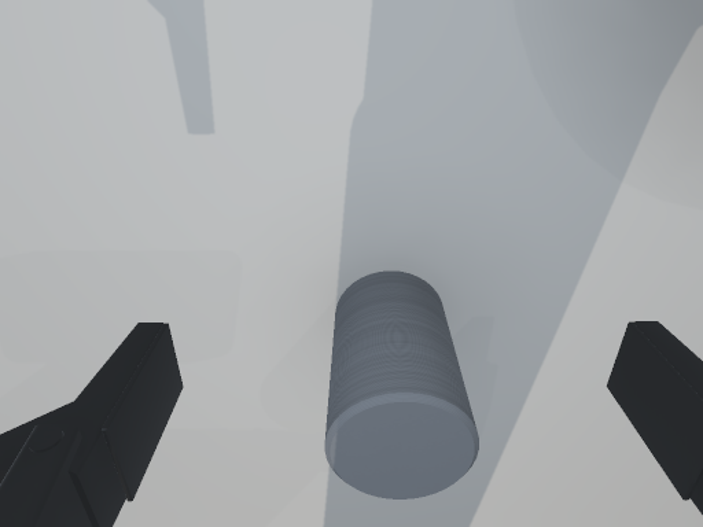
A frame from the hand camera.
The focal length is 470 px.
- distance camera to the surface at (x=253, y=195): 5.2 inches
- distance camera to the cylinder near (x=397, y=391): 3.9 inches
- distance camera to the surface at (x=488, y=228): 5.4 inches
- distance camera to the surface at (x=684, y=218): 5.3 inches
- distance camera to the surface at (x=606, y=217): 5.3 inches
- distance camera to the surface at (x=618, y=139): 4.9 inches
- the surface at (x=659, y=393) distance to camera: 3.6 inches
